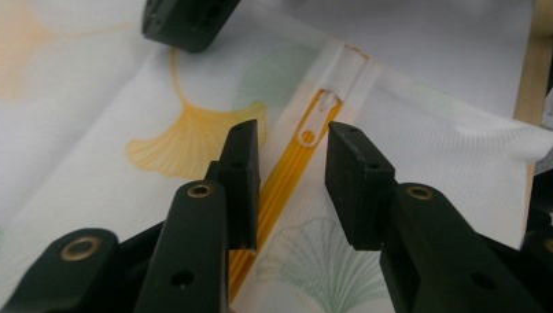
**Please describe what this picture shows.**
Black gripper fingers are positioned on either side of the pull tab of an orange and white zipper on pale fabric decorated with leaf-like prints.

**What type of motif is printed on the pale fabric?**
Fan-shaped, ginkgo-like leaves

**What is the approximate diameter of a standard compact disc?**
A standard compact disc is approximately 12 centimetres in diameter.

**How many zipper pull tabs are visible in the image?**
One pull tab

**Which one's nearer, the orange zipper at 273,201 or the point at 290,56?**
the orange zipper at 273,201

**Quick one: depth of the point at 176,122?**
roughly 12 cm

